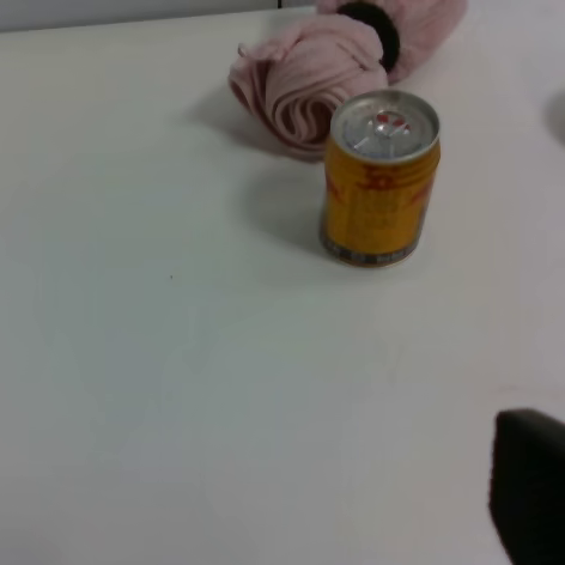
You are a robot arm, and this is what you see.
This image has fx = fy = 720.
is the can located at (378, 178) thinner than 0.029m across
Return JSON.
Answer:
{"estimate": false}
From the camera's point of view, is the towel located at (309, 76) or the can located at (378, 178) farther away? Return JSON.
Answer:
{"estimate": "towel"}
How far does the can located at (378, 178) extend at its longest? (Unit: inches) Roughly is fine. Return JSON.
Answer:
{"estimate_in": 4}
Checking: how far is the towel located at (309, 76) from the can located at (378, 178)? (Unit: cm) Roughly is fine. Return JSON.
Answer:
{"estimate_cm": 11}
